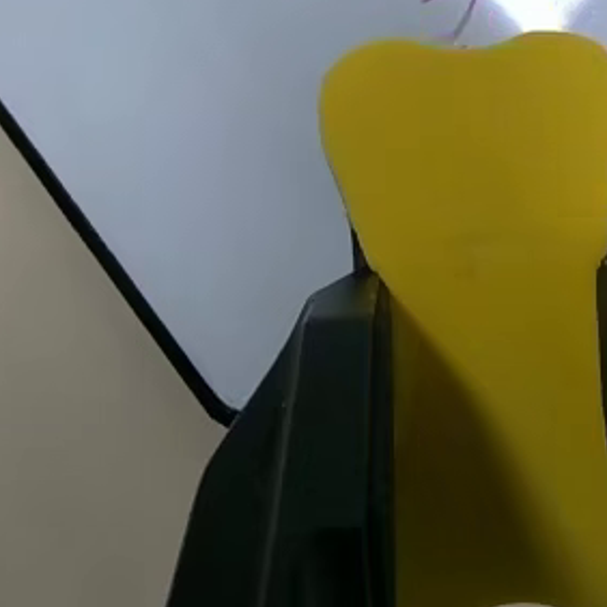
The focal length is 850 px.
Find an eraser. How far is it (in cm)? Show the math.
Location: (485, 328)
Endpoints: (470, 48), (520, 601)
Apparent size = √((520 − 470)² + (601 − 48)²) = 555 px
Actual size ≈ 6.3 cm
Distance from the camera = focal length × actual size ÷ apparent size = 850 × 6.3 ÷ 555 = 9.6 cm
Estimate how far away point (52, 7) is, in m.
0.198
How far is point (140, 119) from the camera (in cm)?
18.8
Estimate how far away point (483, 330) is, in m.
0.094
